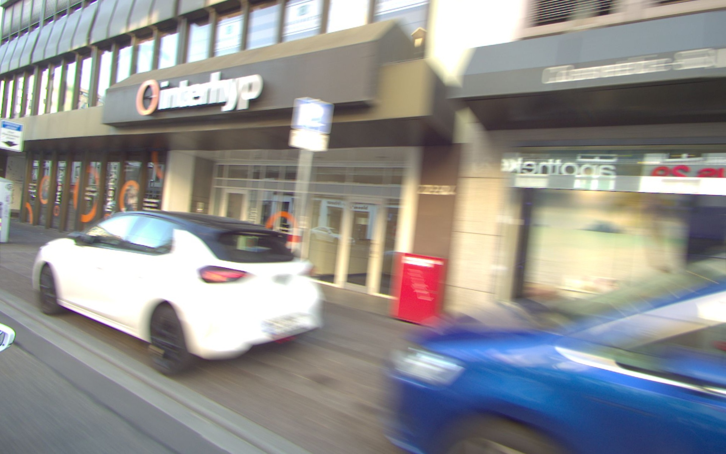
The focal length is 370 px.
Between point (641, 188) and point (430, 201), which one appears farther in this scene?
point (430, 201)

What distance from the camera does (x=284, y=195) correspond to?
1043 centimetres

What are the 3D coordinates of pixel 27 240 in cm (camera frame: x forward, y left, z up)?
(1157, 1047, -10)

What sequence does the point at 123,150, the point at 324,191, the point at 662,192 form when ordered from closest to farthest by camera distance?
the point at 662,192 < the point at 324,191 < the point at 123,150

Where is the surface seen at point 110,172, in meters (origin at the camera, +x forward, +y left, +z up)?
(12.64, 8.59, 2.11)

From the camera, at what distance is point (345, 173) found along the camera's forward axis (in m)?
10.1

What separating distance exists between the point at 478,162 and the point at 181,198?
28.7 ft

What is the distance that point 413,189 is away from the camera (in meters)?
6.76

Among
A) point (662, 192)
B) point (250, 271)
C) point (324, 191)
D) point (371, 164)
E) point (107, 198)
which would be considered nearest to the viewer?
point (250, 271)

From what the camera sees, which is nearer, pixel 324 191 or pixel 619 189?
pixel 619 189

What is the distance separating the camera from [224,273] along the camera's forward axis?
3332 millimetres

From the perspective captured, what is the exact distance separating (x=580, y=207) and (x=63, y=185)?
2053cm

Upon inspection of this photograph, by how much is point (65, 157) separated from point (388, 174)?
1297cm

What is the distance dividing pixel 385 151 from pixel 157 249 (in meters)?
4.50

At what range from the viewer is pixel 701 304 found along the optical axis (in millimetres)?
1598

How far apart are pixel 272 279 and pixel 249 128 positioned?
4004 mm

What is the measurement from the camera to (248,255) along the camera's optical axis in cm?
365

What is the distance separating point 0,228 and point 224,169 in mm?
5732

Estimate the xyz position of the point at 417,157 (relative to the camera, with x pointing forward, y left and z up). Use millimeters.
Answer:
(6717, -952, 1388)

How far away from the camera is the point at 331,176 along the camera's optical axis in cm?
1051

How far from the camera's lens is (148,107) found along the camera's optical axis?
8015 mm

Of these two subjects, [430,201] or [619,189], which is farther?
[430,201]

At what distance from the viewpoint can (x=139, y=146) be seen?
33.5ft
